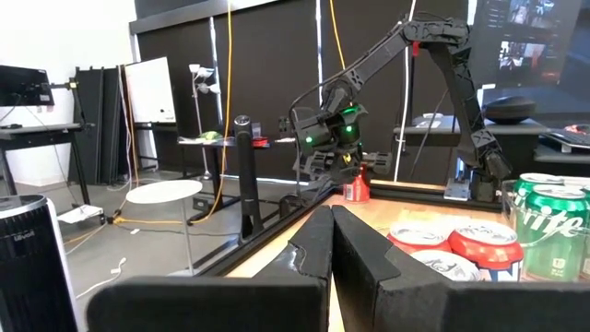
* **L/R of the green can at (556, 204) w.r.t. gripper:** right
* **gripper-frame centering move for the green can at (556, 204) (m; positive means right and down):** 0.336, 0.124
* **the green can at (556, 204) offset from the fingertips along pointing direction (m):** 0.261
